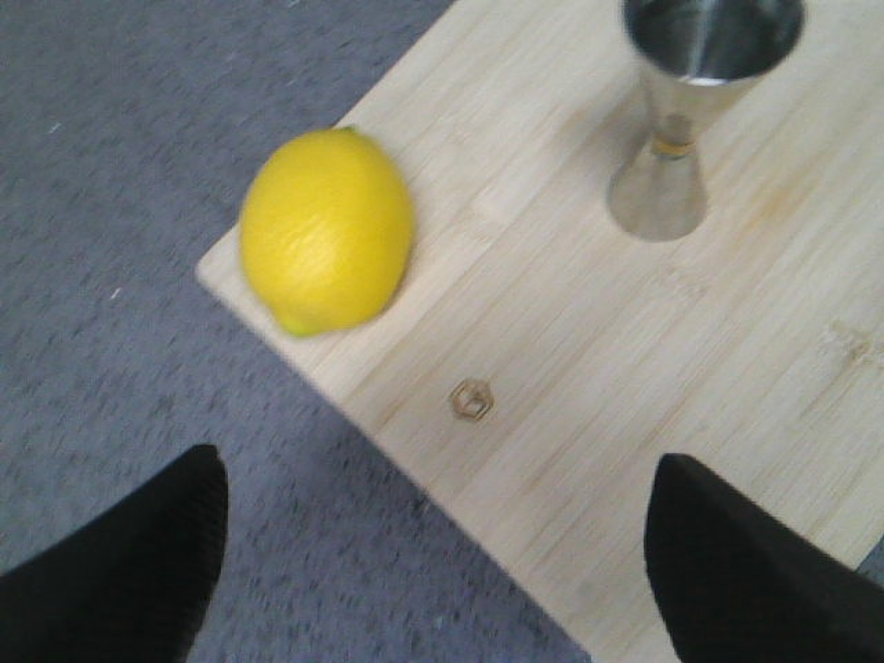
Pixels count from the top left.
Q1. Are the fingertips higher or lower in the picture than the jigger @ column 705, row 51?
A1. lower

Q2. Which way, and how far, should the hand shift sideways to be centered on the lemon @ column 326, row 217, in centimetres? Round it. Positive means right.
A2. -4

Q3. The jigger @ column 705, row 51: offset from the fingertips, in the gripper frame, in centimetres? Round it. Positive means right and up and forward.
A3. 7, 7, 10

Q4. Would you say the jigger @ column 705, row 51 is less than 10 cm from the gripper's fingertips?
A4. no

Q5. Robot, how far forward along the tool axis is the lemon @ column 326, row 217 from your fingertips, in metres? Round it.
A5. 0.14

